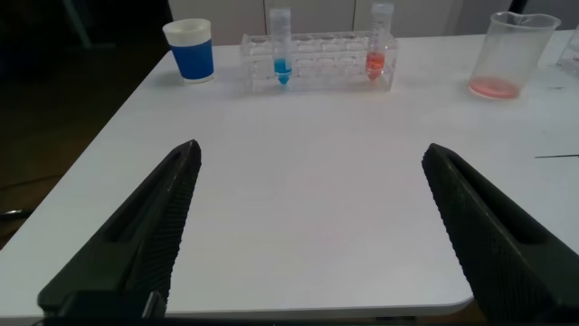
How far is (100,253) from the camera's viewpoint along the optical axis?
0.223 ft

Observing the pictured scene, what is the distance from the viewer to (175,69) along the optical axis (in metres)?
0.572

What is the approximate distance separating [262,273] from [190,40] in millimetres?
389

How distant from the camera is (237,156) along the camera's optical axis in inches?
14.07

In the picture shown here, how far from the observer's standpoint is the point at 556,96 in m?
0.435

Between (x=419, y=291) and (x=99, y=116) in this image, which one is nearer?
(x=419, y=291)

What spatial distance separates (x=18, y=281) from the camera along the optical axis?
9.62 inches

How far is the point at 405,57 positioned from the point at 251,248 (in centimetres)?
49.3

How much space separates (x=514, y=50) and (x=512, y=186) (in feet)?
0.686

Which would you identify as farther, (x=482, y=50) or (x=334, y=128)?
(x=482, y=50)

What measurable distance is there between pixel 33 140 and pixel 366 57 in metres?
2.137

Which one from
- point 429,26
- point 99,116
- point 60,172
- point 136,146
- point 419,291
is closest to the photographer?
point 419,291

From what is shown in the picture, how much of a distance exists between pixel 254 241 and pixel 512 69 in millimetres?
424

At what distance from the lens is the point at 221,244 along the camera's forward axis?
26.2 centimetres

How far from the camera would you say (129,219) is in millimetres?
79

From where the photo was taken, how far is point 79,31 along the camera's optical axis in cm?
300.4

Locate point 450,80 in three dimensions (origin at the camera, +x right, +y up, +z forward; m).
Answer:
(0.279, 0.138, 0.488)

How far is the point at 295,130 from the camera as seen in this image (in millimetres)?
394

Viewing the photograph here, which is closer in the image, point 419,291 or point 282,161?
point 419,291

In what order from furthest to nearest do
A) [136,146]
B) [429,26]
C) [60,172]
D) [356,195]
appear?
[60,172] → [429,26] → [136,146] → [356,195]

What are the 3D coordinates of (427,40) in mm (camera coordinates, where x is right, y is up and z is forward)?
(308, 263, 627)

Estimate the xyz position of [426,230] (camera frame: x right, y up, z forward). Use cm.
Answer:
(12.8, -6.2, 26.3)

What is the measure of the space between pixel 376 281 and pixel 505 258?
0.173 metres
